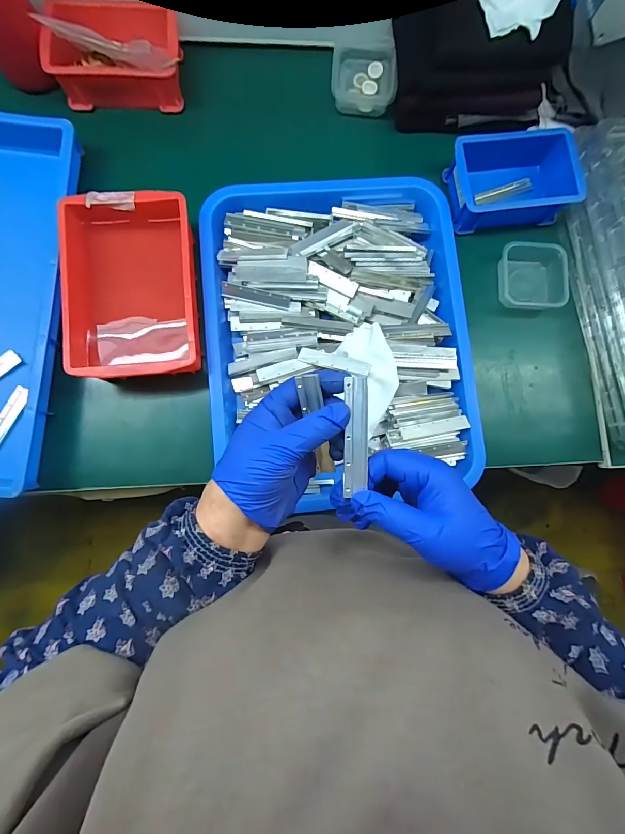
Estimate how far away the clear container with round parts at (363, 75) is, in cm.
48.9
